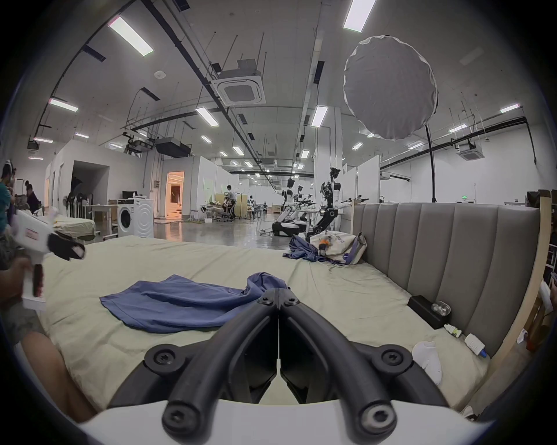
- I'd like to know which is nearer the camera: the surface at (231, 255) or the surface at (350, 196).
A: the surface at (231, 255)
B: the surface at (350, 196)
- A: the surface at (231, 255)
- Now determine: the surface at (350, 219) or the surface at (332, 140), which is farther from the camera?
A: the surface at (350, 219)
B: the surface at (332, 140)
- B: the surface at (332, 140)
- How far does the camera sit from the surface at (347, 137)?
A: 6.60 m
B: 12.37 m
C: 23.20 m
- A: 6.60 m
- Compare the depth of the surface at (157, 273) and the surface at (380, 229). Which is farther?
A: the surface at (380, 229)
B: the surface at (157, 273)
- A: the surface at (380, 229)
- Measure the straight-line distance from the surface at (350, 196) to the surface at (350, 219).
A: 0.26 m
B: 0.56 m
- B: 0.56 m
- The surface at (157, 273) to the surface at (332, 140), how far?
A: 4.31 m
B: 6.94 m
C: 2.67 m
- B: 6.94 m
